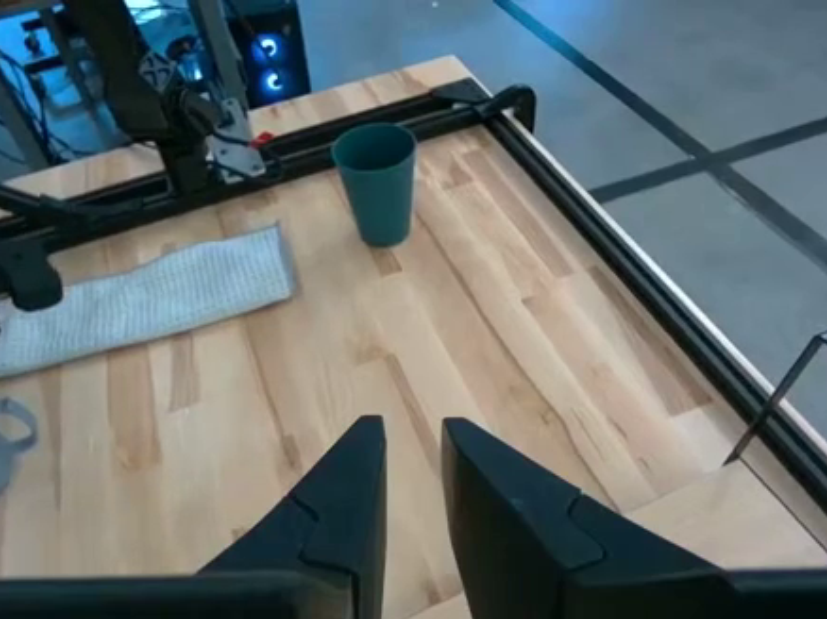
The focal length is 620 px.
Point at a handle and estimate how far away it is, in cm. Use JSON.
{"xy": [4, 406], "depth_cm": 50.8}
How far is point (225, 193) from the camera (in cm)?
73.8
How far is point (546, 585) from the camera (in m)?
0.066
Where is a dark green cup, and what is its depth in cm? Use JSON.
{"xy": [374, 150], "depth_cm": 61.8}
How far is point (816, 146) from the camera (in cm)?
197.5
